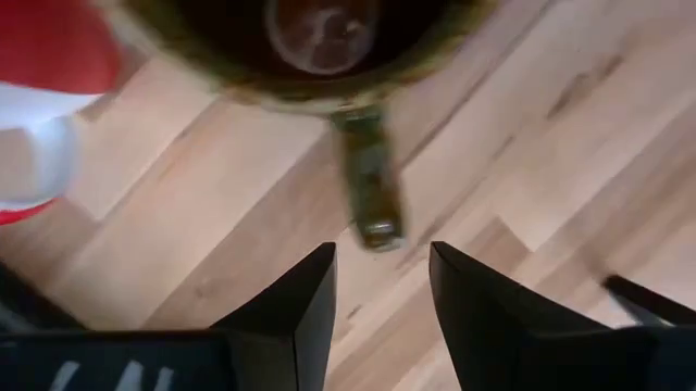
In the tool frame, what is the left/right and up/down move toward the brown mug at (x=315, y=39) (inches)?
left: 1 inch, then up: 3 inches
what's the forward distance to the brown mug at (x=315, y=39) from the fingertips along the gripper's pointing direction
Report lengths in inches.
4 inches
